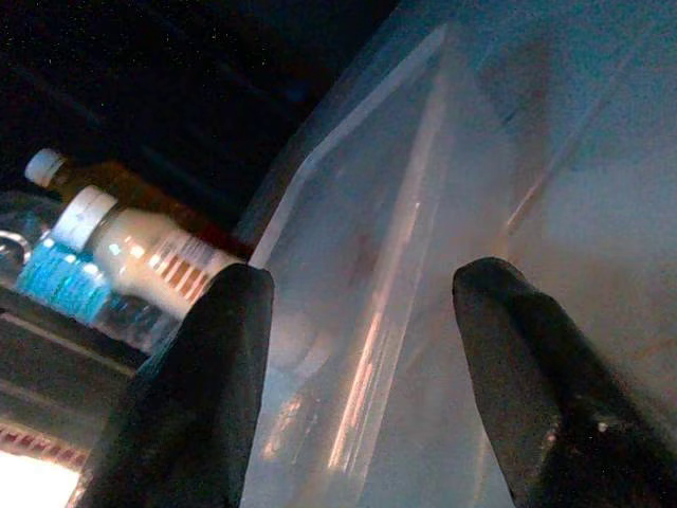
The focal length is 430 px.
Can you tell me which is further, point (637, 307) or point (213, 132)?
point (213, 132)

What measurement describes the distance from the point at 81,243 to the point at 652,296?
0.965ft

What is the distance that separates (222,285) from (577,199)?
0.391ft

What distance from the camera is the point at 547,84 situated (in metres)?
0.190

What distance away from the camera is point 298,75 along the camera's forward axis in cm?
94.2

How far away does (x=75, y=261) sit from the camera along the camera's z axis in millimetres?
285

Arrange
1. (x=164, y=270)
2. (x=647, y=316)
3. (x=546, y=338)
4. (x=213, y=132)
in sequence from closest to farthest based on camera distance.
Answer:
1. (x=546, y=338)
2. (x=647, y=316)
3. (x=164, y=270)
4. (x=213, y=132)

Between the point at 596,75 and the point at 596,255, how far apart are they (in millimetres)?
88

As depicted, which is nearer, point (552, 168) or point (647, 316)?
point (647, 316)

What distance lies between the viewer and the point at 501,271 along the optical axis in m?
0.092

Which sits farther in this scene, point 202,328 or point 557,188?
point 557,188

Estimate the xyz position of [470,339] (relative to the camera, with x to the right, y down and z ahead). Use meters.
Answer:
(0.030, 0.020, 0.096)

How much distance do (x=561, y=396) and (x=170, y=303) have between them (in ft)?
0.849

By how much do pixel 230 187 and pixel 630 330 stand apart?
2.781 feet

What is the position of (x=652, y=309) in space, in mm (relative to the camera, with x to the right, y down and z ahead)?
(74, 14, 101)

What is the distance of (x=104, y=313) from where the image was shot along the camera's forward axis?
29.8 centimetres

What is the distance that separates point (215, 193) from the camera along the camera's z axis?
871 mm

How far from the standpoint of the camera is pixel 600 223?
0.127 metres

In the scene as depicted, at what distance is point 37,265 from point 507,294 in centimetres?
30.8

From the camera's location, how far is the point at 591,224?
5.12 inches

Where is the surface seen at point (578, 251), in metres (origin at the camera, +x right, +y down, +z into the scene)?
(0.072, 0.001, 0.129)

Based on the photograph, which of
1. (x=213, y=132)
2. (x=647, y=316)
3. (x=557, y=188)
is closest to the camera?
(x=647, y=316)

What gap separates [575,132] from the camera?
0.524ft
